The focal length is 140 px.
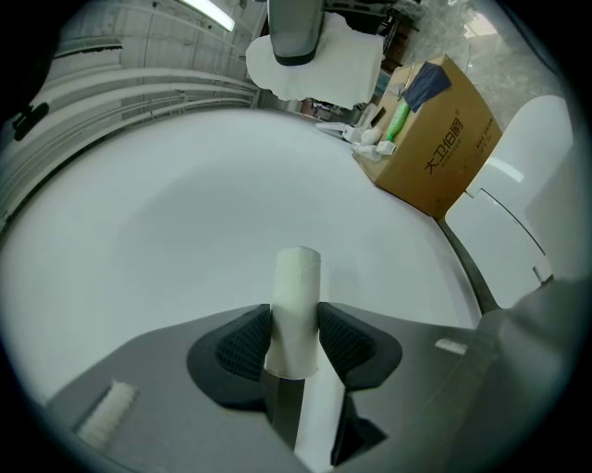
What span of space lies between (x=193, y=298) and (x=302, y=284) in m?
0.155

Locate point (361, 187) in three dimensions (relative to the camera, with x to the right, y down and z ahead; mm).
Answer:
(290, -214, 572)

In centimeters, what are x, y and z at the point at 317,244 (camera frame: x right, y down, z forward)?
(4.4, 1.7, 28.0)

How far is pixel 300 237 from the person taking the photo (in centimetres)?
27.7

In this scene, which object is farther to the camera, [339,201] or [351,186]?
[351,186]

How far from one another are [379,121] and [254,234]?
1111 millimetres

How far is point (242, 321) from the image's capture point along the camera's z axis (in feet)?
0.210

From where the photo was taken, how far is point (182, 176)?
0.930ft

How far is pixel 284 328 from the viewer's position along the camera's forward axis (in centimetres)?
9.3

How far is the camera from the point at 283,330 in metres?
0.092

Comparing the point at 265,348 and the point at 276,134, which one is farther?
the point at 276,134

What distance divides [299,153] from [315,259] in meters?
0.644

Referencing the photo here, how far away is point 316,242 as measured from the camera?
28.2cm

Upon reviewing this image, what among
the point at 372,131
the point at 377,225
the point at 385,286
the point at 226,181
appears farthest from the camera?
the point at 372,131

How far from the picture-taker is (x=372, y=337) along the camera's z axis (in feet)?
0.150

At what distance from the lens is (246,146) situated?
1.640 feet

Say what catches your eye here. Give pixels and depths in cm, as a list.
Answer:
- thin white cardboard tube (298, 286): 10.5 cm

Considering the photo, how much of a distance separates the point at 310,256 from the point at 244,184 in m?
0.301
